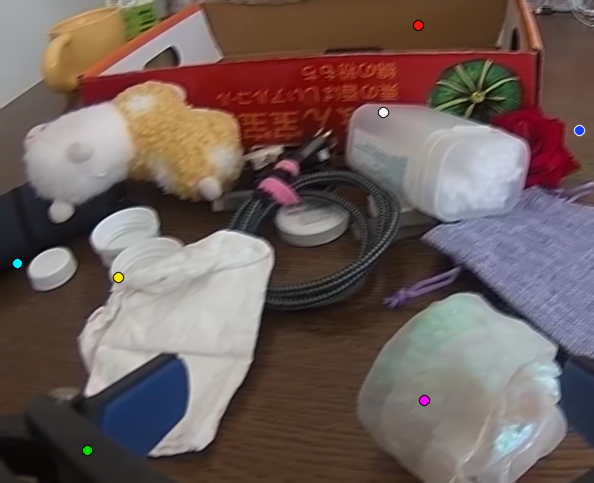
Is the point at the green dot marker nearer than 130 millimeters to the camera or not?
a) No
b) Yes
b)

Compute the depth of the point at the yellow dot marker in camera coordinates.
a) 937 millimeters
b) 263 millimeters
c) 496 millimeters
b)

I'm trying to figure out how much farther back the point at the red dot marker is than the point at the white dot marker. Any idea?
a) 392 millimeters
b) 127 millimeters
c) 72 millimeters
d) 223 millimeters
d)

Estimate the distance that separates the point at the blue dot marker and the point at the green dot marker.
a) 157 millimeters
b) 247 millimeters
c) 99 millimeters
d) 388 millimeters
d)

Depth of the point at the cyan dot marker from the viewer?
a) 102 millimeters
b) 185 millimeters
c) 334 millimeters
c)

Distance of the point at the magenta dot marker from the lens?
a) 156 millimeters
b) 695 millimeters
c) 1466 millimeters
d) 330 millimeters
a)

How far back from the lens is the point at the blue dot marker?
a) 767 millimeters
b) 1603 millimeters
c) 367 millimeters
c)

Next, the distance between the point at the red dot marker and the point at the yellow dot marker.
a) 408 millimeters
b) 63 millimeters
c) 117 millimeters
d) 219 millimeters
a)

